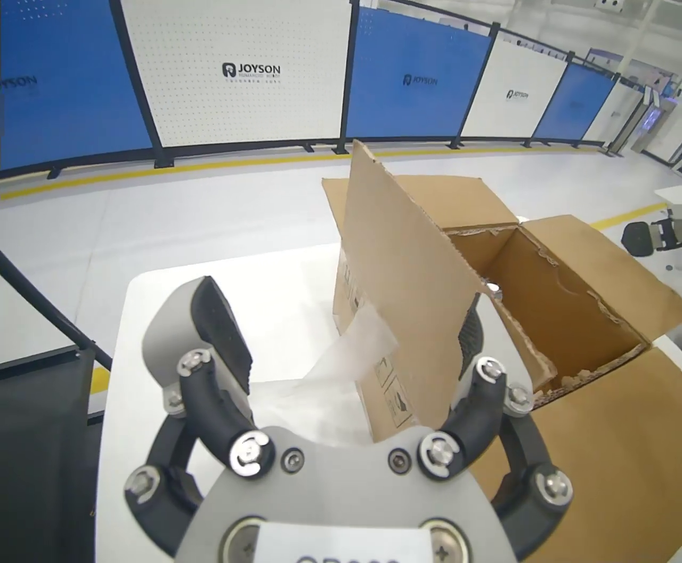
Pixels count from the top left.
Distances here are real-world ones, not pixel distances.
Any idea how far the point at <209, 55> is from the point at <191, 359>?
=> approximately 7.6 feet
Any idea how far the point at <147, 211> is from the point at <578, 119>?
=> approximately 18.3 feet
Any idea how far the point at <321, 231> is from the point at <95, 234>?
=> approximately 4.2 feet
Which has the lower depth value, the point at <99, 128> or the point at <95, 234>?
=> the point at <95, 234>
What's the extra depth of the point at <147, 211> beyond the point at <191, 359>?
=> approximately 4.8 feet
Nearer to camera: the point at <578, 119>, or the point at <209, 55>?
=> the point at <209, 55>
